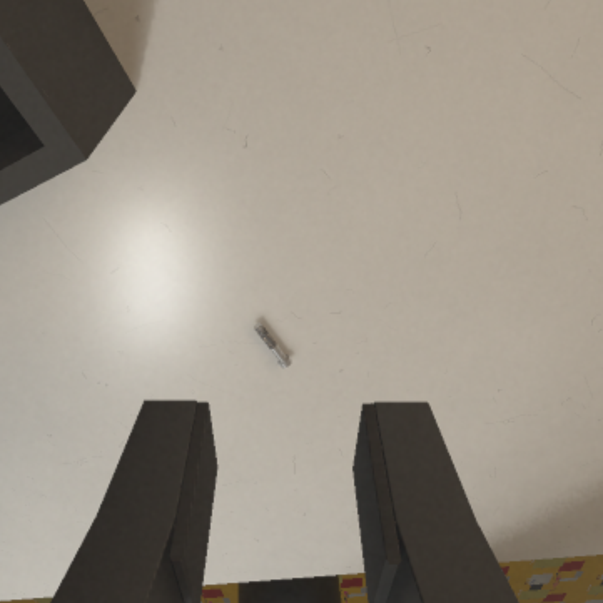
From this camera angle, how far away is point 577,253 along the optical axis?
0.687 feet

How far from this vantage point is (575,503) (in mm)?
317

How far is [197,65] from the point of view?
0.16 metres

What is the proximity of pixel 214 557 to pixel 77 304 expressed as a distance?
0.22m

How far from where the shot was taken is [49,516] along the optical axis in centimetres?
29.6

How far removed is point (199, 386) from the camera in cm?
23.9

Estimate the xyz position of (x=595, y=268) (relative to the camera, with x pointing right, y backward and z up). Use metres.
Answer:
(0.119, -0.214, 0.012)

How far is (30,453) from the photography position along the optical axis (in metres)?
0.26

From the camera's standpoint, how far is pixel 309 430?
0.26m

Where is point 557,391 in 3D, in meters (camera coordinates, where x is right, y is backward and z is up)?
(0.127, -0.256, -0.047)

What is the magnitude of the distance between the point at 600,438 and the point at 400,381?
0.415ft

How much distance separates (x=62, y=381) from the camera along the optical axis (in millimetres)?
231

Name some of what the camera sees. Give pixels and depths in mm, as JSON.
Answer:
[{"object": "bolt", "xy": [273, 346], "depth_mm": 221}]
